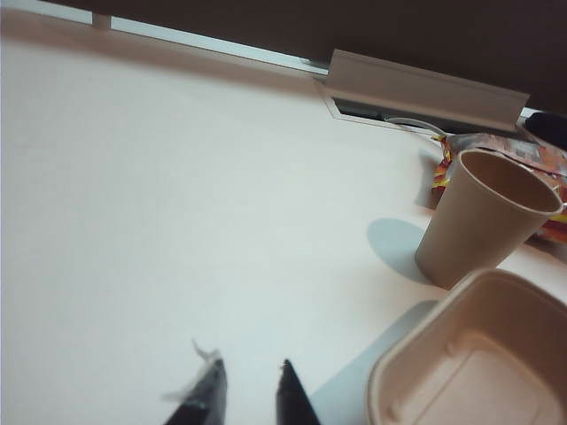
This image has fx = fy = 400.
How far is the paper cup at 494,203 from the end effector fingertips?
roughly 23.7cm
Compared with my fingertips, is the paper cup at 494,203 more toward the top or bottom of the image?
top
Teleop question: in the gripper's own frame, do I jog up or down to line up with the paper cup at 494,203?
down
